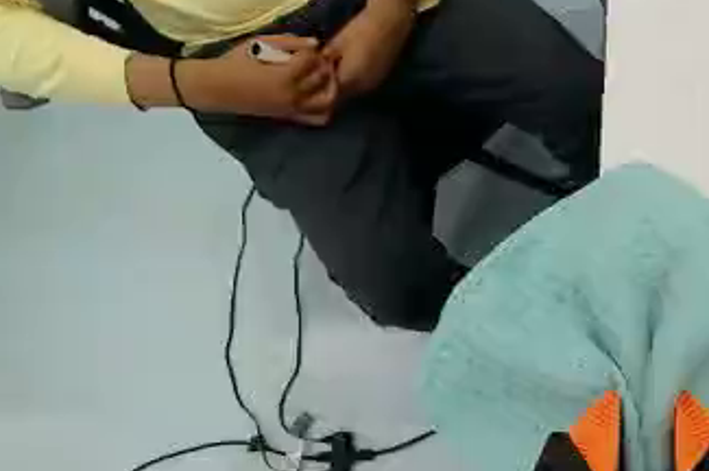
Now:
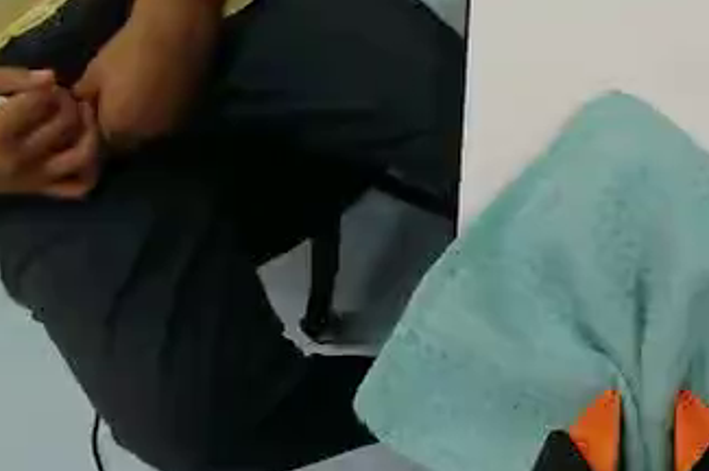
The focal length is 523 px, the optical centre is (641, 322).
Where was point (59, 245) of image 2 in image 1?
[307, 154]
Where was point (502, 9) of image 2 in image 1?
[624, 7]
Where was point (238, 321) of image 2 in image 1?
[414, 214]
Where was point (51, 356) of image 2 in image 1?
[192, 286]
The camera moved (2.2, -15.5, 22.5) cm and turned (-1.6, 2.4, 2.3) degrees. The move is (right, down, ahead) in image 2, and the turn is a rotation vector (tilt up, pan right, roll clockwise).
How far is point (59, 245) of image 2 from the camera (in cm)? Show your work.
Match in image 1: (307, 154)
Lens distortion: too large to triangulate
Depth by eye ≈ 43.5 cm
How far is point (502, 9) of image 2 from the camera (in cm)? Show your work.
Match in image 1: (624, 7)
Lens distortion: small
With the camera's turn undone = (624, 7) rotated by (1.6, -2.4, -2.3) degrees = (588, -13)
Shift in x = 588 − 502 = 86 px
Pixels from centre = 588 − 641 = -53 px
Depth = (focal length × move right − pixels from centre × move ahead) ÷ shift = (523 × 2.2 − (-53) × 22.5) ÷ 86 = (1150.6 − (-1192.5)) ÷ 86 = 2343.1 ÷ 86 = 27.2 cm
